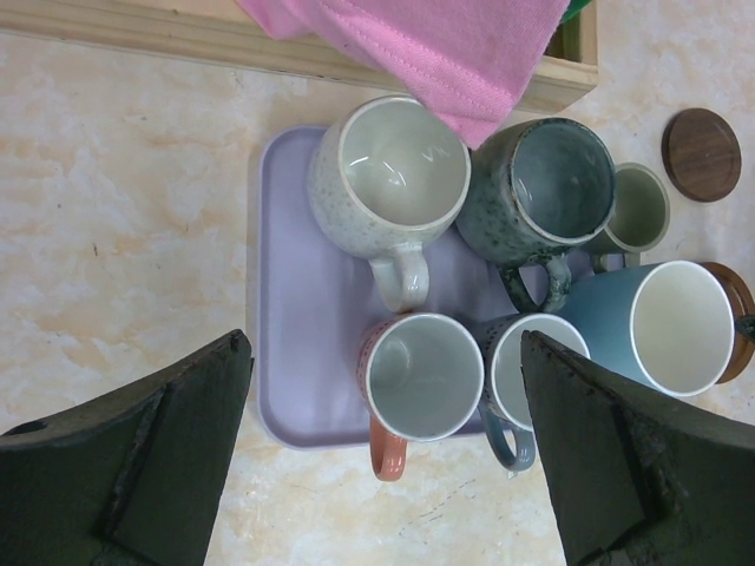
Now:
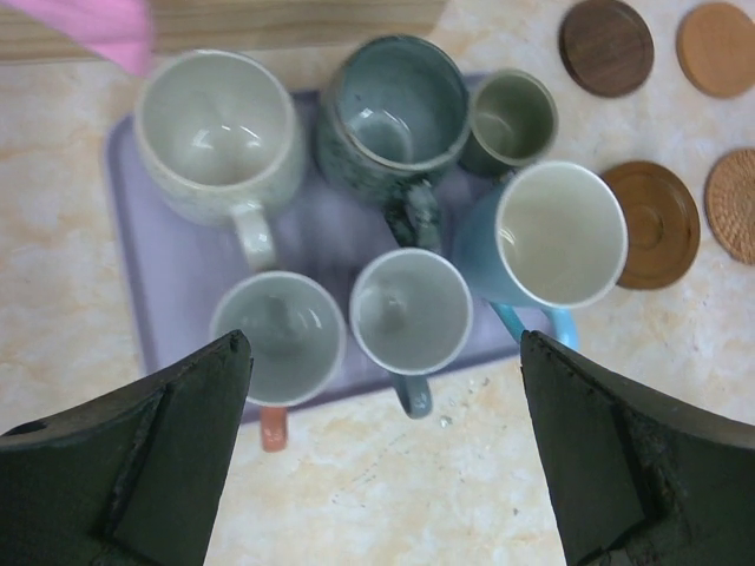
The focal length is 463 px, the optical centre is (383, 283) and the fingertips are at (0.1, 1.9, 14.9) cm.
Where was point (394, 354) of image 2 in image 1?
[519, 408]
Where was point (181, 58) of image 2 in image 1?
[392, 99]
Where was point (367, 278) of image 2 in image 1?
[508, 335]
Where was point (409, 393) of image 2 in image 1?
[508, 444]
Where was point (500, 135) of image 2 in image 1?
[616, 219]
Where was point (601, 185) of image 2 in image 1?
[718, 288]
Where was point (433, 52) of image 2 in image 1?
[593, 140]
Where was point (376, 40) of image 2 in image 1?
[551, 120]
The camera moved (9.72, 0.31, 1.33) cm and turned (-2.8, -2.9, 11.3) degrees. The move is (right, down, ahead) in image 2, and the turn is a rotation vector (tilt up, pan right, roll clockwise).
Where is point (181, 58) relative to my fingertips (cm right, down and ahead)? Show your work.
In image 1: (392, 99)
Lens distortion: small
Corrected for the turn = (392, 99) rotated by (2.8, 2.9, -11.3) degrees = (376, 72)
Parallax in x = 376 − 181 = 195 px
Pixels from centre = 376 − 383 = -7 px
Depth = (focal length × move right − pixels from centre × move ahead) / parallax = (463 × 9.72 − (-7) × 1.33) / 195 = (4500.36 − (-9.31)) / 195 = 4509.67 / 195 = 23.1 cm
Right of the camera ≈ -10.2 cm
Down from the camera ≈ -11.4 cm
From the fingertips = (right, down, depth) − fingertips = (-10.2, -11.4, 23.1) − (0.1, 1.9, 14.9) = (-10.3, -13.3, 8.2) cm
Between the fingers? no
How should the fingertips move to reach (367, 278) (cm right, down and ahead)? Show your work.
In image 1: (508, 335)
Lens distortion: small
Corrected for the turn = (508, 335) rotated by (2.8, 2.9, -11.3) degrees = (539, 285)
Parallax in x = 539 − 367 = 172 px
Pixels from centre = 539 − 383 = 156 px
Depth = (focal length × move right − pixels from centre × move ahead) / parallax = (463 × 9.72 − 156 × 1.33) / 172 = (4500.36 − 207.48) / 172 = 4292.88 / 172 = 25.0 cm
Right of the camera = (x − centre x) × depth / focal length = (367 − 383) × 25.0 / 463 = -0.9 cm
Down from the camera = (y − centre y) × depth / focal length = (278 − 283) × 25.0 / 463 = -0.3 cm
From the fingertips = (right, down, depth) − fingertips = (-0.9, -0.3, 25.0) − (0.1, 1.9, 14.9) = (-1.0, -2.2, 10.1) cm
Between the fingers? no
